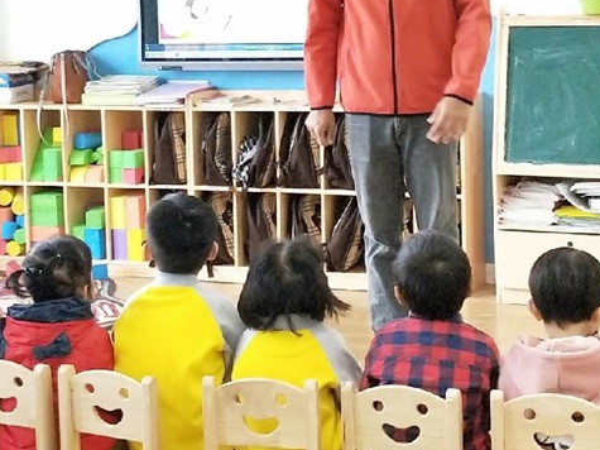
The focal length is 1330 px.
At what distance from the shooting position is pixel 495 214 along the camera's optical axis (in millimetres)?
4701

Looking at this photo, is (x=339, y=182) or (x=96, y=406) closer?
(x=96, y=406)

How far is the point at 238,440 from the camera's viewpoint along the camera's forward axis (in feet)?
7.44

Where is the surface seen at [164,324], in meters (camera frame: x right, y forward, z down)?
(-0.26, 2.53, 0.19)

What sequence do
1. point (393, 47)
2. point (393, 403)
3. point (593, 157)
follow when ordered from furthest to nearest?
point (593, 157) → point (393, 47) → point (393, 403)

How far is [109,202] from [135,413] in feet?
10.2

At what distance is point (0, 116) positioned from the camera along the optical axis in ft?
18.1

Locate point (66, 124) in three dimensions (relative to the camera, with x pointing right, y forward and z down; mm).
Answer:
(-941, 5296, -404)

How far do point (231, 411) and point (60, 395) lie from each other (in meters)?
0.30

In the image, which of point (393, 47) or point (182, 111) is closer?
point (393, 47)

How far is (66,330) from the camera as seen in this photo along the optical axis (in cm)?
251

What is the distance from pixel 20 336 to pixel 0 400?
0.12 m

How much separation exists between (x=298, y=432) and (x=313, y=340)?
243 millimetres

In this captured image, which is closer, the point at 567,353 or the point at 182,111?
the point at 567,353

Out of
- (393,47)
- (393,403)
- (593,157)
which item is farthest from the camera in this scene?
(593,157)

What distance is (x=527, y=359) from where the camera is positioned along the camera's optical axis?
7.40 feet

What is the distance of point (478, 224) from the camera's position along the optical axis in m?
4.96

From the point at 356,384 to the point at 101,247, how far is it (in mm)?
3098

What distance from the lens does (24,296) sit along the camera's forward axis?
2830mm

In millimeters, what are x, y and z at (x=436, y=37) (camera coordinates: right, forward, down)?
(334, 3243, -459)

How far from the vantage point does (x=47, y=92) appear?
5361mm

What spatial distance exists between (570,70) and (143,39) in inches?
68.9

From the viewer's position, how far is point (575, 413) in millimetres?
2127
